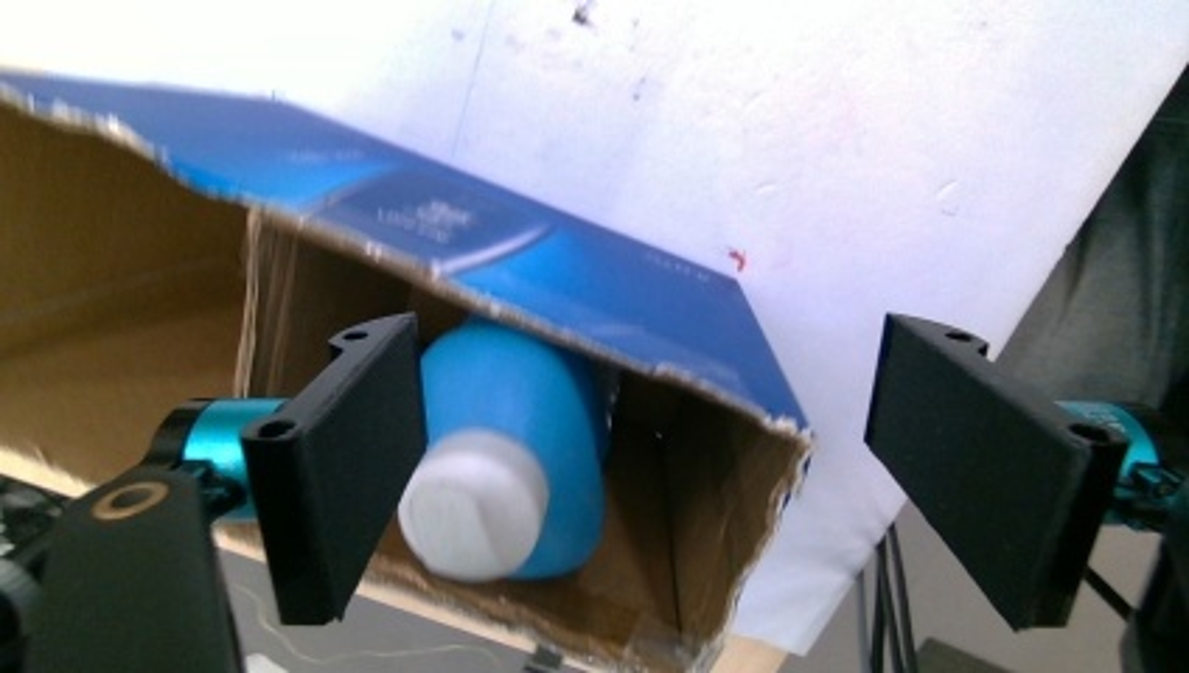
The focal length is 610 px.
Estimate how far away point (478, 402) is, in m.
0.150
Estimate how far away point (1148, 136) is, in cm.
39.8
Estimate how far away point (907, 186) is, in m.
0.290
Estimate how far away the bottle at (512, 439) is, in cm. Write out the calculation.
Actual size ≈ 5.9 cm
Opposite edges: (490, 579), (528, 338)
Apparent size = √((528 − 490)² + (579 − 338)²) = 244 px
Distance from the camera = focal length × actual size ÷ apparent size = 610 × 5.9 ÷ 244 = 14.8 cm
